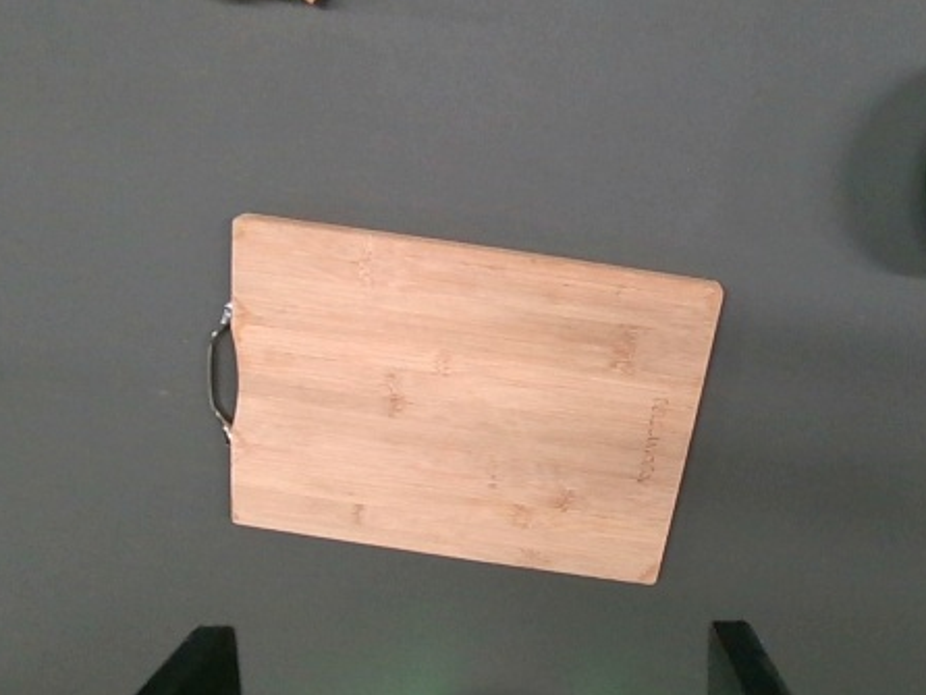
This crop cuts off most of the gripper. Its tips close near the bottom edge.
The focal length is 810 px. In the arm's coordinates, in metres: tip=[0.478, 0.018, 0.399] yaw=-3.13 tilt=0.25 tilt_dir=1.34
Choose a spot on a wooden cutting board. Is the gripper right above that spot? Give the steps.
Wooden cutting board: pixel (449, 399)
Spot straight below the gripper: (546, 273)
Gap right in the picture ≈ -0.070 m
Gap up in the picture ≈ -0.090 m
Picture right, in the arm's axes = (cos(yaw), sin(yaw)) = (cos(-3.13), sin(-3.13)) = (-1.000, -0.012)
Picture up, in the arm's axes = (-sin(yaw), cos(yaw)) = (0.012, -1.000)
Move = gap right × picture right + gap up × picture up = -0.070 × (-1.000, -0.012) + (-0.090) × (0.012, -1.000) = (0.069, 0.091) m
Target = tip + move = (0.478, 0.018) + (0.069, 0.091) = (0.547, 0.109) m
Length of the move = √(0.069² + 0.091²) = 0.114 m
Lined up (within 0.02 m)? 0.114 ≥ 0.02, so no
